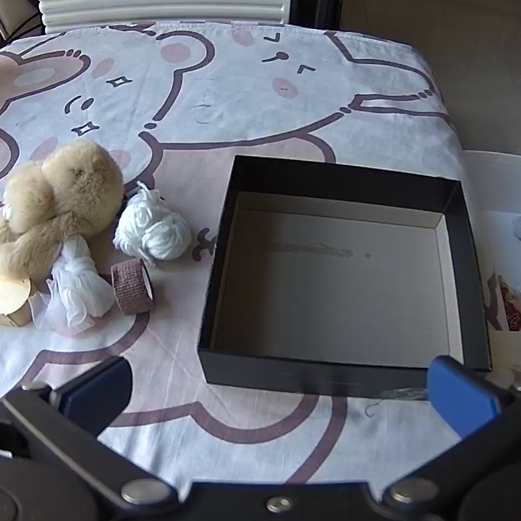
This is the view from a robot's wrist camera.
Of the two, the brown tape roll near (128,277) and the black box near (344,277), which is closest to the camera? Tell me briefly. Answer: The closer one is the brown tape roll.
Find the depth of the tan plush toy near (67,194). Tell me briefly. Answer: Depth: 14.1 inches.
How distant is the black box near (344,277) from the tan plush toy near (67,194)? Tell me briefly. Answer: 9.9 inches or so.
